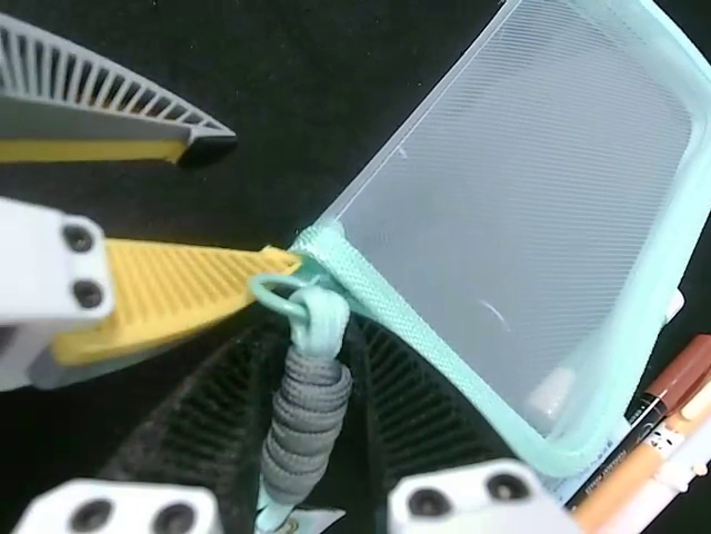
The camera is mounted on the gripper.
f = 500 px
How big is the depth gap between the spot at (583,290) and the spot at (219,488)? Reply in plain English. The additional distance from the camera to the spot at (583,290), beyond the spot at (219,488), is 142 mm.
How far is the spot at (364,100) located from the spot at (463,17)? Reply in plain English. The distance of the spot at (364,100) from the spot at (463,17) is about 65 mm.
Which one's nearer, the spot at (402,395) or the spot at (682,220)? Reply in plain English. Of the spot at (682,220) and the spot at (402,395), the one nearer the lens is the spot at (402,395).
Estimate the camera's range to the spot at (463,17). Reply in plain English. From the lens, the spot at (463,17) is about 236 mm away.
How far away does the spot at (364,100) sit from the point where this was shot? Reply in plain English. Along the camera's viewing axis, the spot at (364,100) is 220 mm out.
